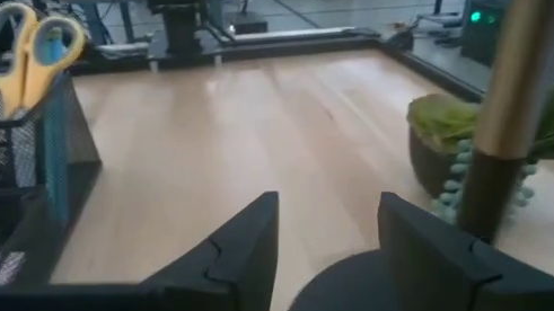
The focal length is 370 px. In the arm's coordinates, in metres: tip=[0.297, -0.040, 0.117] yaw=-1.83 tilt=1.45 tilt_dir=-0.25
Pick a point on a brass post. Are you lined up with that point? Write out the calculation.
Brass post: pixel (515, 96)
Spot straight below the gripper: below the picture
Error right in the picture ≈ 0.047 m
Error up in the picture ≈ 0.006 m
Picture right, in the arm's axes = (cos(yaw), sin(yaw)) = (cos(-1.83), sin(-1.83)) = (-0.256, -0.967)
Picture up, in the arm's axes = (-sin(yaw), cos(yaw)) = (0.967, -0.256)
Move = error right × picture right + error up × picture up = 0.047 × (-0.256, -0.967) + 0.006 × (0.967, -0.256) = (-0.006, -0.047) m
Target = tip + move = (0.297, -0.040) + (-0.006, -0.047) = (0.291, -0.087) m
Distance to move = √((-0.006)² + (-0.047)²) = 0.047 m
Lined up (within 0.02 m)? 0.047 ≥ 0.02, so no
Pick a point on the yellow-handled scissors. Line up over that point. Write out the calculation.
Yellow-handled scissors: pixel (25, 41)
Spot straight below the gripper: below the picture
Error right in the picture ≈ -0.241 m
Error up in the picture ≈ 0.219 m
Picture right, in the arm's axes = (cos(yaw), sin(yaw)) = (cos(-1.83), sin(-1.83)) = (-0.256, -0.967)
Picture up, in the arm's axes = (-sin(yaw), cos(yaw)) = (0.967, -0.256)
Move = error right × picture right + error up × picture up = -0.241 × (-0.256, -0.967) + 0.219 × (0.967, -0.256) = (0.273, 0.177) m
Target = tip + move = (0.297, -0.040) + (0.273, 0.177) = (0.570, 0.137) m
Distance to move = √(0.273² + 0.177²) = 0.325 m
Lined up before the move (within 0.02 m)? 0.325 ≥ 0.02, so no
